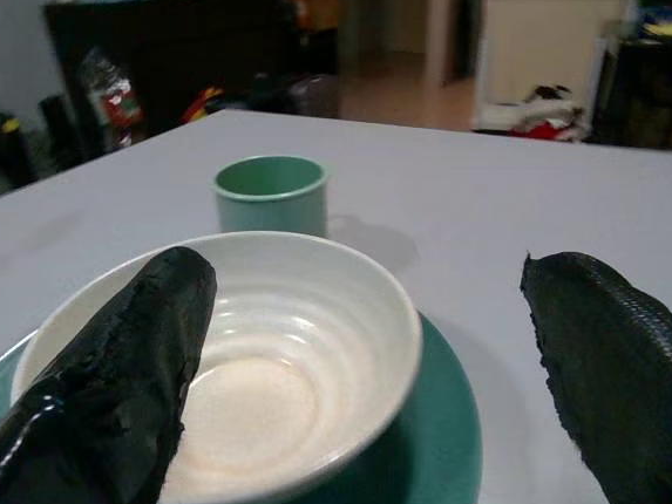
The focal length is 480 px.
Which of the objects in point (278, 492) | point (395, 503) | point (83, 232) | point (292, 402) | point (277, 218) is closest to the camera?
point (278, 492)

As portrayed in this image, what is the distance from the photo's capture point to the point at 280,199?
0.987 ft

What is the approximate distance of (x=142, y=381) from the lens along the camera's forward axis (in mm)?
69

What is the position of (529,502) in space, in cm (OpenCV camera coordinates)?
(8.2, 10.7, 20.6)

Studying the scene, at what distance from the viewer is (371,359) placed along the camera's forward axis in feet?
0.752

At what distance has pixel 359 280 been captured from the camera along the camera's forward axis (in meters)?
0.248

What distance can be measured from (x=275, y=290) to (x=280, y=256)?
19mm

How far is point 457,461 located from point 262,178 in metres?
0.236

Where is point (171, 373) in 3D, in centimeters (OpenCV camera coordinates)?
(-2.7, 2.0, 7.9)

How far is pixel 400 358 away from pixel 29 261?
0.344 m

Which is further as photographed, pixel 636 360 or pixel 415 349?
pixel 415 349

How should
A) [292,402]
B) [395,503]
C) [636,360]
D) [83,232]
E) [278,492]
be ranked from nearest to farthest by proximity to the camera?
[636,360] → [278,492] → [395,503] → [292,402] → [83,232]

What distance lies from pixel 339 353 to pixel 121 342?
18.6 centimetres

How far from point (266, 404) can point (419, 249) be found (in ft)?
0.660

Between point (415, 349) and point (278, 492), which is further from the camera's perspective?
point (415, 349)

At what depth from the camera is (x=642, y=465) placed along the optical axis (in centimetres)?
6.8

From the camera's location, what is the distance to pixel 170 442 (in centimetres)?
7.8

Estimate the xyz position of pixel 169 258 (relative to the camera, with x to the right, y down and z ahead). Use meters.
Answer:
(-0.030, 0.001, 0.086)

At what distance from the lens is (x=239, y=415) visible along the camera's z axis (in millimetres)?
233

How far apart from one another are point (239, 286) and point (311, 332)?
0.049m

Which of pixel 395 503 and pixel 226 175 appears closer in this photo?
pixel 395 503

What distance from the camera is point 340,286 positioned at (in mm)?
254

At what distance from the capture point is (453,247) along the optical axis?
390 mm
